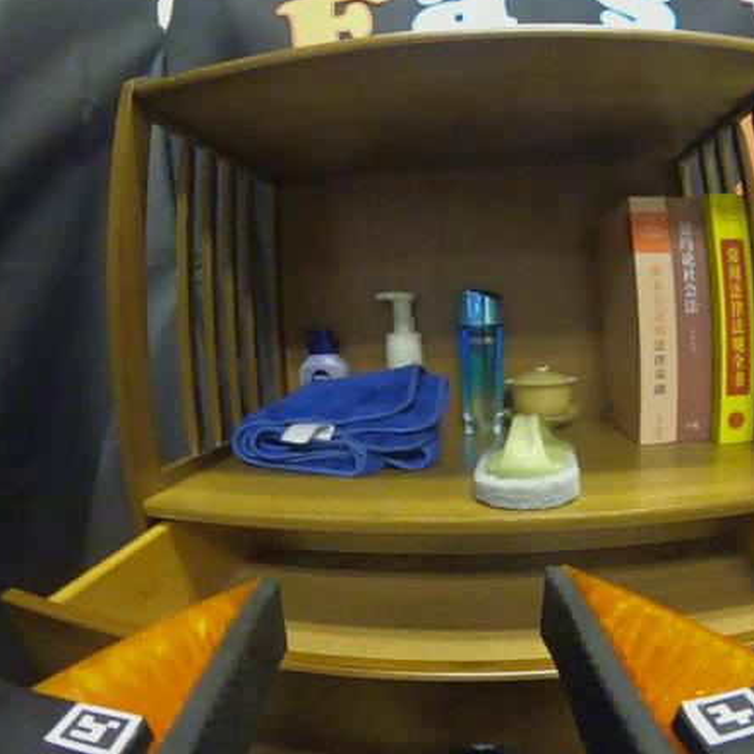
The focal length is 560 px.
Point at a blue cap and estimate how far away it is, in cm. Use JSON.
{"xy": [482, 304], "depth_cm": 67.1}
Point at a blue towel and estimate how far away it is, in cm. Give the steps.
Pixel: (382, 406)
Edge pixels: (234, 437), (442, 414)
Apparent size = √((442 - 234)² + (437 - 414)²) = 209 px
Physical size ≈ 20.0 cm
Distance = focal length · physical size / apparent size = 560 · 20.0 / 209 = 53.6 cm
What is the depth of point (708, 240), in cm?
50.5
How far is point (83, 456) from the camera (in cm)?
93.3
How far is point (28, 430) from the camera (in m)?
0.80
